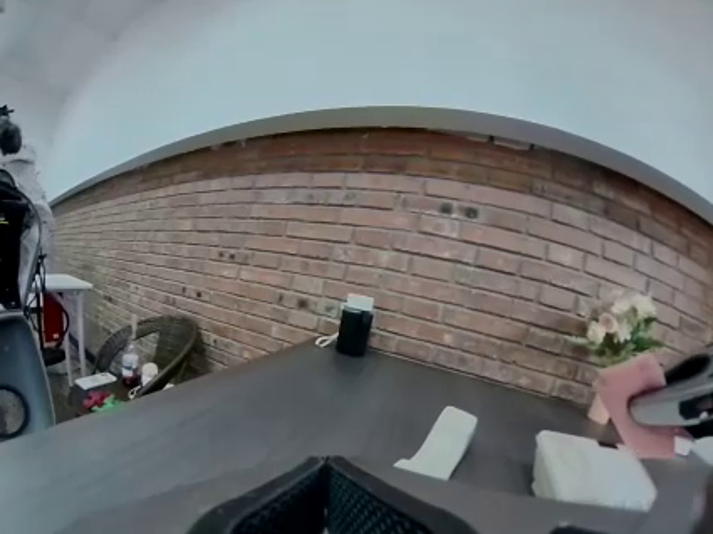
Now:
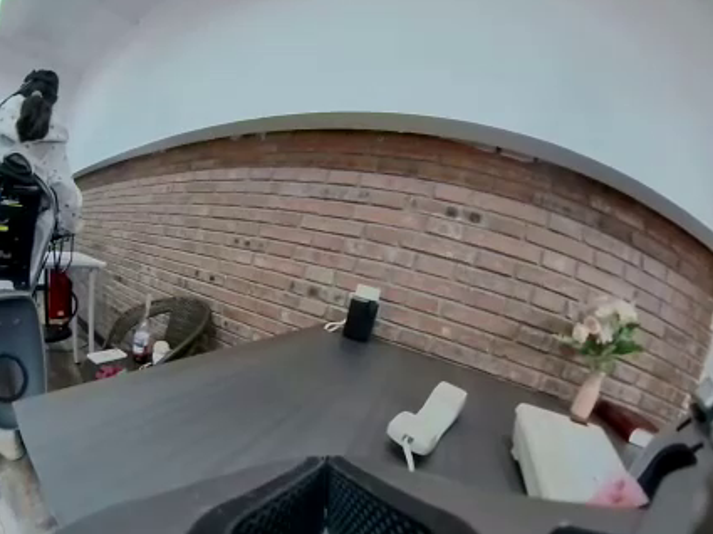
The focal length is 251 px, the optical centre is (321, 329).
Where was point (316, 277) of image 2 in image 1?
[304, 288]
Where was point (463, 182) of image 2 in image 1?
[456, 175]
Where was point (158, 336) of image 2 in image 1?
[148, 357]
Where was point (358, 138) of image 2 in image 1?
[341, 138]
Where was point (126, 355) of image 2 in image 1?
[116, 378]
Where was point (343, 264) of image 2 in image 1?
[332, 272]
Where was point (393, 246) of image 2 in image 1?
[384, 249]
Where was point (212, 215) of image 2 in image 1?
[195, 229]
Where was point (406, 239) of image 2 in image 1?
[398, 241]
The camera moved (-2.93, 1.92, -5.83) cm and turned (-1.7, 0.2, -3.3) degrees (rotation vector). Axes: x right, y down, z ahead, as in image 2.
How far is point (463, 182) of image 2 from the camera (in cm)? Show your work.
In image 1: (456, 175)
Lens distortion: too large to triangulate
Depth by eye ≈ 64.9 cm
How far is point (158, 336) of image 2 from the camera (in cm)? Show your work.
In image 1: (148, 357)
Lens distortion: too large to triangulate
Depth by eye ≈ 108.0 cm
